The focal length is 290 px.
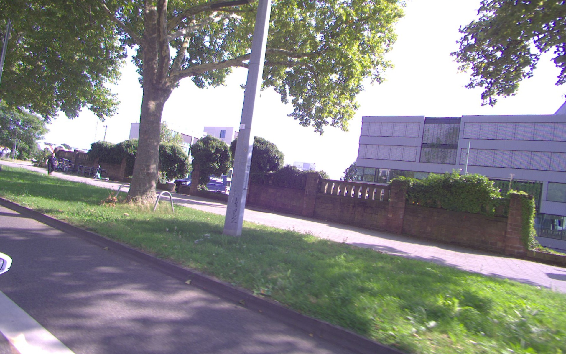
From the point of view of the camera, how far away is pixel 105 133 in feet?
171

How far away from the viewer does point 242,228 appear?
821cm

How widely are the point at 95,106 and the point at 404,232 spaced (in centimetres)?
2281

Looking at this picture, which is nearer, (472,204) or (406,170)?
(472,204)

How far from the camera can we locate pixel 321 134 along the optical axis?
58.1 ft

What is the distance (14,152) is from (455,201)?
67.7 m

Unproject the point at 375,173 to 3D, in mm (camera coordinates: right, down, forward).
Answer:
(15335, -1947, 48989)

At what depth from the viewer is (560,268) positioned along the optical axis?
10.6 meters

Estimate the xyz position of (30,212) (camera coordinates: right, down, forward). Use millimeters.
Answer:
(-6161, 645, 7057)

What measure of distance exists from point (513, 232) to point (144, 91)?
49.7 ft

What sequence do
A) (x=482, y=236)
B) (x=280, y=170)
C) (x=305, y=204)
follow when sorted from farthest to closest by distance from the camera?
1. (x=280, y=170)
2. (x=305, y=204)
3. (x=482, y=236)

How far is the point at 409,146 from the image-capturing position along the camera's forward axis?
152ft

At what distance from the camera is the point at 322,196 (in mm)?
16241

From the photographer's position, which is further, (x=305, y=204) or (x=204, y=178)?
(x=204, y=178)

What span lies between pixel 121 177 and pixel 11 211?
67.5 feet

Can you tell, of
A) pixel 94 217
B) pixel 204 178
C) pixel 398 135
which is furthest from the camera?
pixel 398 135

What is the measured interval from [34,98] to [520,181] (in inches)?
2115

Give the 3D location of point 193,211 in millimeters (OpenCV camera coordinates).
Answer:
(-3500, 980, 11233)

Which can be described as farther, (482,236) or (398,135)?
(398,135)

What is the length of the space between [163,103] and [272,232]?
20.0 feet

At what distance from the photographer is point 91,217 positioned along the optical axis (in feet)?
21.9

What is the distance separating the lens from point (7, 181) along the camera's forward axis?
1155cm

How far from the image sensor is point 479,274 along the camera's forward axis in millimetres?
7097
